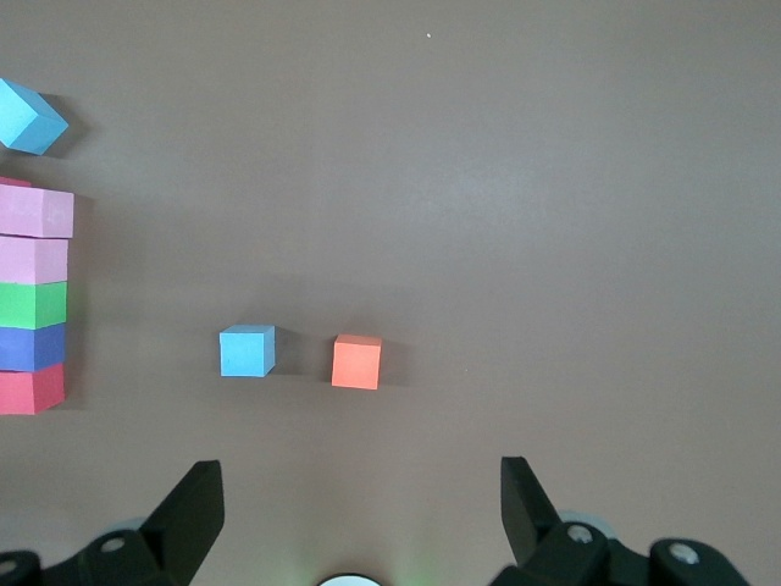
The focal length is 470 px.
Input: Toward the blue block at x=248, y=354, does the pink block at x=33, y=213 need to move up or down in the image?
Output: down
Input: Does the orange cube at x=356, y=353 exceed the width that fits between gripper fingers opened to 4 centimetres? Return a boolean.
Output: true
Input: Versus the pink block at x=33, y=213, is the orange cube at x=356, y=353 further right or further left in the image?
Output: right
